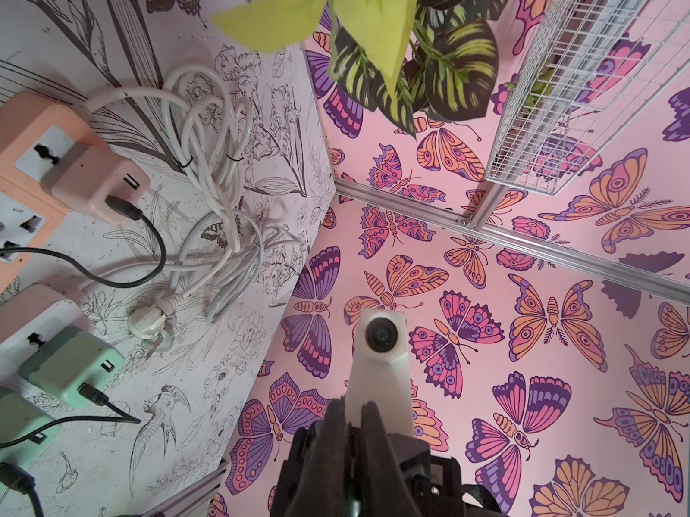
The z-distance from the camera to the point at (x=686, y=404) is 61.6cm.
Seen from the camera, of the point at (x=675, y=131) and the point at (x=487, y=253) the further one is the point at (x=487, y=253).
The range from the camera to the point at (x=252, y=169) is 45.3cm.
From the lens, the point at (x=447, y=20) is about 24.4cm away.
